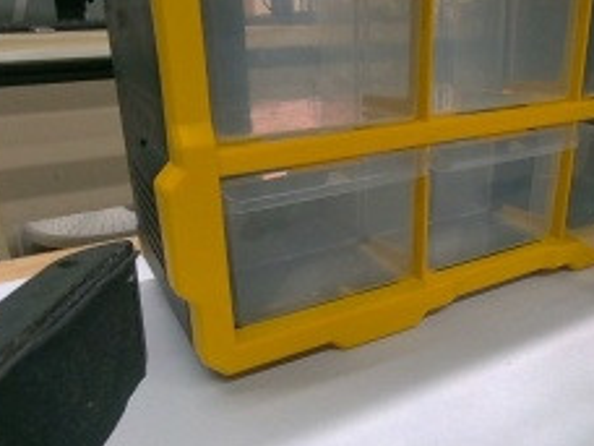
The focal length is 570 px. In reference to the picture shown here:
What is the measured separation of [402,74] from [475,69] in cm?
5.2

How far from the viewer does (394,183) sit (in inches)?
12.15

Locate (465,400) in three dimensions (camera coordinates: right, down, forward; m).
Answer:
(0.082, 0.086, 0.268)

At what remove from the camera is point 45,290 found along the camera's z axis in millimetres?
81

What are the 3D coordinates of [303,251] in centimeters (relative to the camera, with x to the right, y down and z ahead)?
(0.4, 1.5, 30.0)

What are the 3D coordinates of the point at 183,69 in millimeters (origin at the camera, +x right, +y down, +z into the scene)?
(-45, -62, 233)

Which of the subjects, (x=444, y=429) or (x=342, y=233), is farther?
(x=342, y=233)

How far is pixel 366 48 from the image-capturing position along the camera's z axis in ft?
0.903

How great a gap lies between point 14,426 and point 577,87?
36.5cm

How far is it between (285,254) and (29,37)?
1.304m

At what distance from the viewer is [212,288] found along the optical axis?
0.266m

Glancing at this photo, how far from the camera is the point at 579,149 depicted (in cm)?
35.5

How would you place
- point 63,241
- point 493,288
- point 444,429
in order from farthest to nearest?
1. point 63,241
2. point 493,288
3. point 444,429

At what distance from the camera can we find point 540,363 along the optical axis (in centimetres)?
29.1

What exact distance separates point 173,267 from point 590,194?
0.884ft

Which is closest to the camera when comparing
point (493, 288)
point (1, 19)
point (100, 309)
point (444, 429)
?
point (100, 309)

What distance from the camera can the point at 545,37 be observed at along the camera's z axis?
0.327m

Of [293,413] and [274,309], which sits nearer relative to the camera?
[293,413]

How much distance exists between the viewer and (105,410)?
0.284 ft

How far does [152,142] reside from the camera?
283 millimetres

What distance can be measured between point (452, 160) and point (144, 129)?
0.165 metres

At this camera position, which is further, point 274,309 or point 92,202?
point 92,202

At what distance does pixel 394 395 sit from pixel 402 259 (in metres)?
0.084
